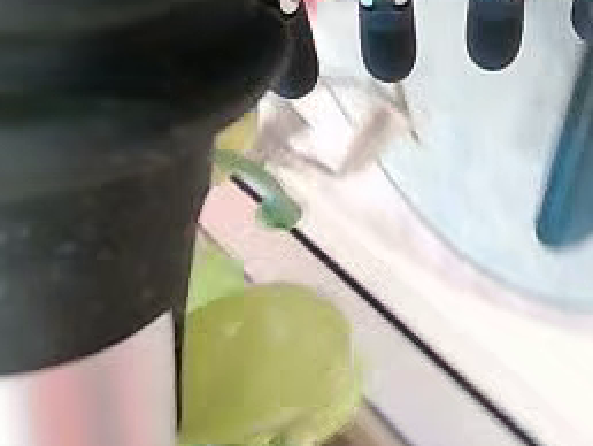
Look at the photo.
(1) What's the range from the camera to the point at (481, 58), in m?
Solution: 0.186
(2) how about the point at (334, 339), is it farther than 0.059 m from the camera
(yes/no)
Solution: Yes
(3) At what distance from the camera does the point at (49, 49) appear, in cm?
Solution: 5.1
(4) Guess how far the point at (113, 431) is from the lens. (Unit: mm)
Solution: 65
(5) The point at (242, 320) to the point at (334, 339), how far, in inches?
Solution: 0.6
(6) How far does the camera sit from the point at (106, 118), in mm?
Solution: 53
